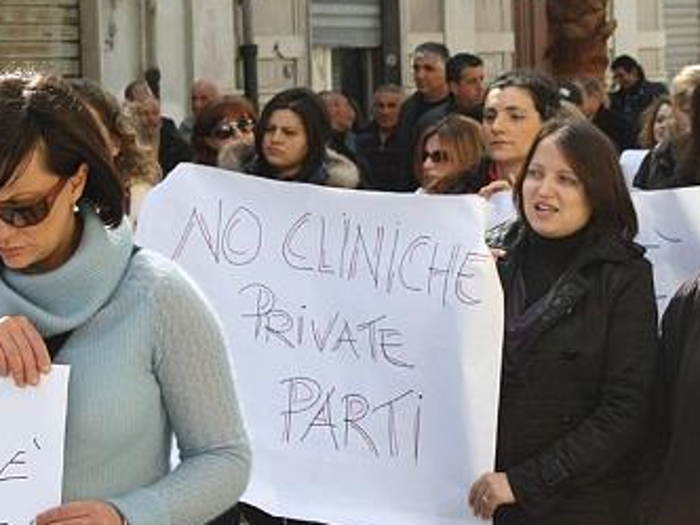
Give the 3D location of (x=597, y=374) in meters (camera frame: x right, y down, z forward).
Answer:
(0.54, 0.24, 4.81)

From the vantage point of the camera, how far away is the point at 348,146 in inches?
456

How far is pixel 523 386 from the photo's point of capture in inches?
193

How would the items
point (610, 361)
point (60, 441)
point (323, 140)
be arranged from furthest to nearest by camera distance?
point (323, 140) → point (610, 361) → point (60, 441)

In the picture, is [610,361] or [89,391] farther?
[610,361]

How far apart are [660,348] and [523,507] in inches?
18.0

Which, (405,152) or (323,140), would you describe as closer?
(323,140)

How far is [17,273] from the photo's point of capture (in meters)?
3.37

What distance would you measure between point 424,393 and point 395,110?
7.80m

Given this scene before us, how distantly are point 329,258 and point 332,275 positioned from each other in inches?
1.9

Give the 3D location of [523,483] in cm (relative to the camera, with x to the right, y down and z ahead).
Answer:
(38, 48, 479)

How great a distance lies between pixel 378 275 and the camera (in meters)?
5.66

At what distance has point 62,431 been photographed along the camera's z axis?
3275 millimetres

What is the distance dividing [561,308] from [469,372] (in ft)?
1.33

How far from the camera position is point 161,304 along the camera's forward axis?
11.0ft

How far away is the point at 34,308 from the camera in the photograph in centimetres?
332

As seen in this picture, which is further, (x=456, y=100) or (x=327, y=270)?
(x=456, y=100)

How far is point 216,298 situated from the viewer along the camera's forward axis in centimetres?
616

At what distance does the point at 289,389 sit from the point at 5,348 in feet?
8.86

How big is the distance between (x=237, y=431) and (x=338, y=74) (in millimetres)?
17289

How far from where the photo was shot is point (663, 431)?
4780 millimetres

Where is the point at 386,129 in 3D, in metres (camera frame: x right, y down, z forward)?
(0.22, -0.78, 12.96)

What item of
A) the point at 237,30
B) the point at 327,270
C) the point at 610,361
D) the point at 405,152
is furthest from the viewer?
the point at 237,30
